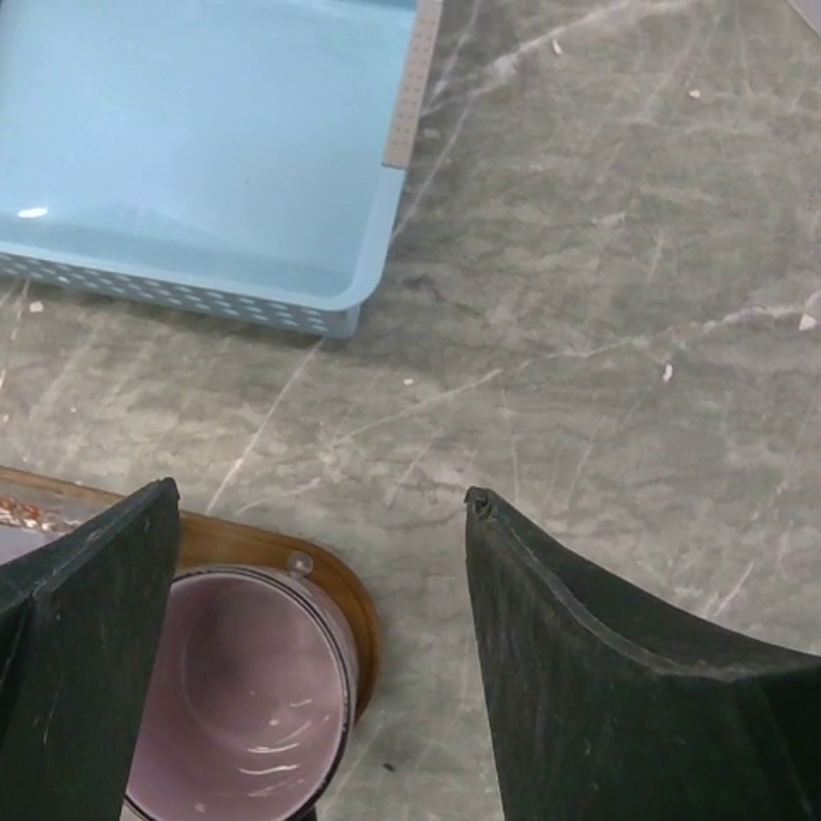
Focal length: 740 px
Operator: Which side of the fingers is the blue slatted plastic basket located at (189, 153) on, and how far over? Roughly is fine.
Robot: 80 millimeters left.
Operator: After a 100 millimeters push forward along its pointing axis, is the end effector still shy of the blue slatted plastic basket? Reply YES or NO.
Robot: YES.
